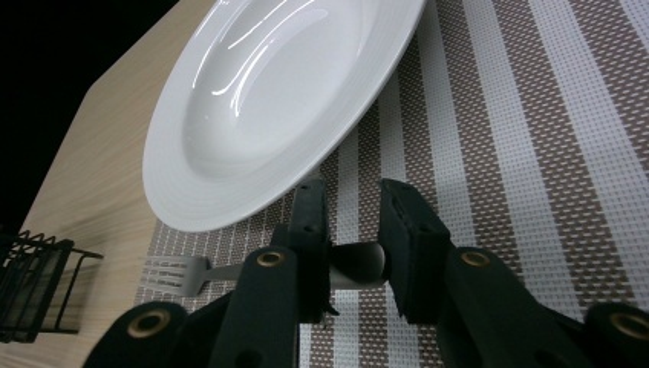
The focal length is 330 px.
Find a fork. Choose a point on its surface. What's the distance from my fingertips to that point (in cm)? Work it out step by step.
Where the fingertips would meet: at (350, 203), depth ≈ 11.2 cm
Fork: at (179, 273), depth ≈ 20.5 cm
Forward = object depth − fingertip depth = 20.5 − 11.2 = 9.3 cm
Right of the fingertips ≈ -9.8 cm
Down from the fingertips ≈ 4.9 cm
Straight-line distance = √(forward² + right² + down²) = √(9.3² + (-9.8)² + 4.9²) = 14.4 cm
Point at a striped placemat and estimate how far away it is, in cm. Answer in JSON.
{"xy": [504, 123], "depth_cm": 12.0}
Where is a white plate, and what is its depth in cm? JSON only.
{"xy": [282, 69], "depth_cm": 21.9}
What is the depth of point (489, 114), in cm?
12.5
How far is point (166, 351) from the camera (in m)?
0.05
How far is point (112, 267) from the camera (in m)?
0.28
